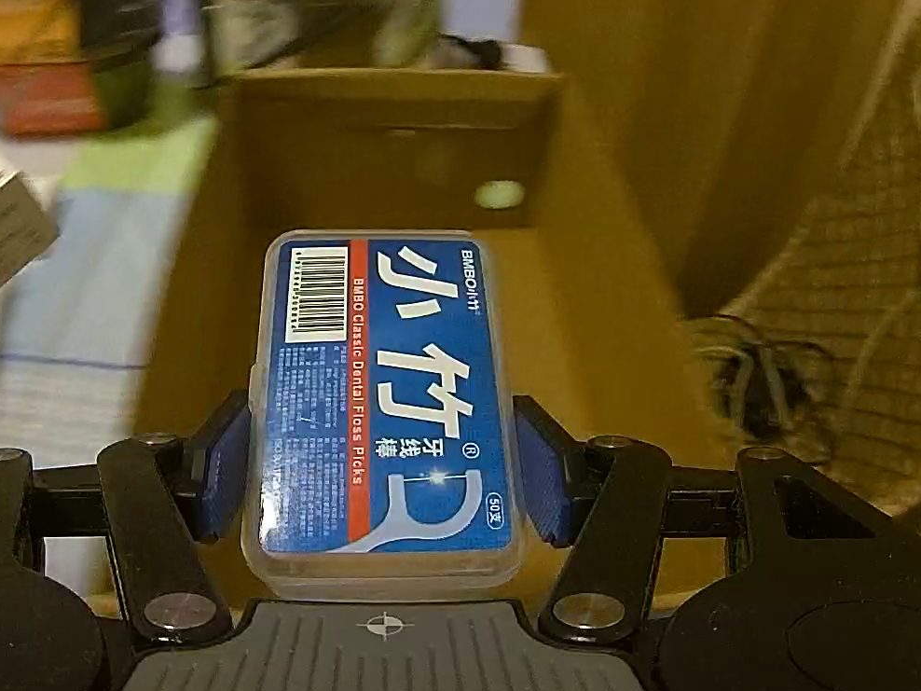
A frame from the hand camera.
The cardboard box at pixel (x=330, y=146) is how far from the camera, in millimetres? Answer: 456 mm.
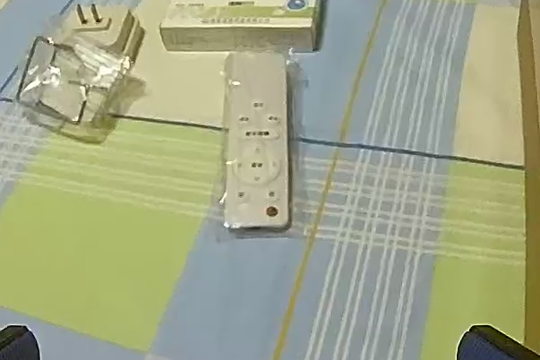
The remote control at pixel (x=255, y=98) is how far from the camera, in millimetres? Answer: 462 mm.
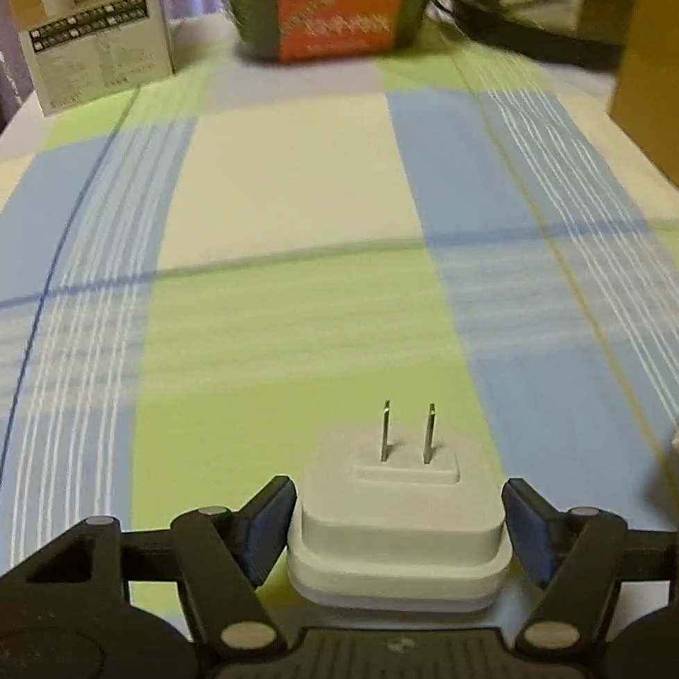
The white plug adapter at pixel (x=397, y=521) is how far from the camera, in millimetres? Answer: 124 mm.
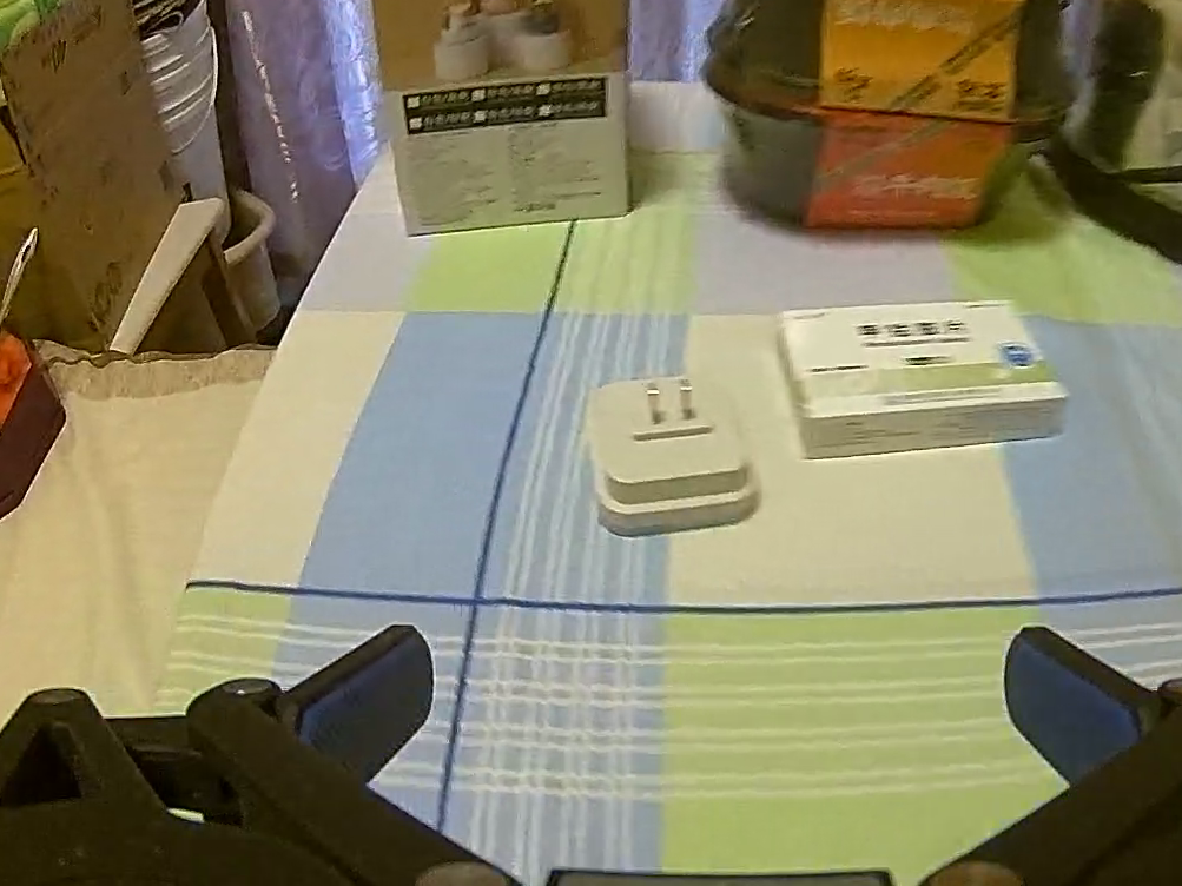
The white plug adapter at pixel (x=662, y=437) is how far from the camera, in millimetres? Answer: 340 mm.
